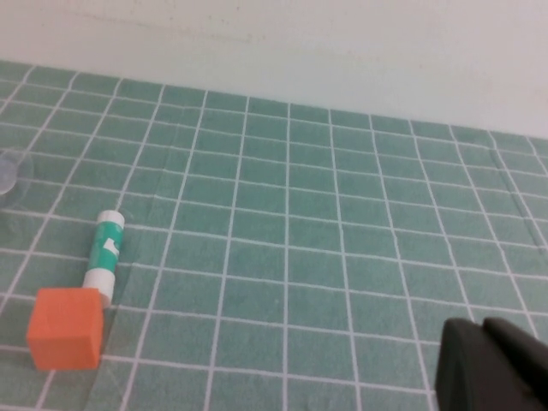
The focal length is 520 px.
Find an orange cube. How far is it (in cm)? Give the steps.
Position in the image: (65, 325)
Endpoints: (65, 288), (65, 369)
Size in pixels = 369 − 288 = 81 px
Actual size ≈ 4.9 cm
Distance = focal length × actual size ÷ size in pixels = 520 × 4.9 ÷ 81 = 31.5 cm
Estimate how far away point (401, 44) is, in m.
0.561
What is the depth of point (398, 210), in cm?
48.0
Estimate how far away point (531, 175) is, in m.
0.553
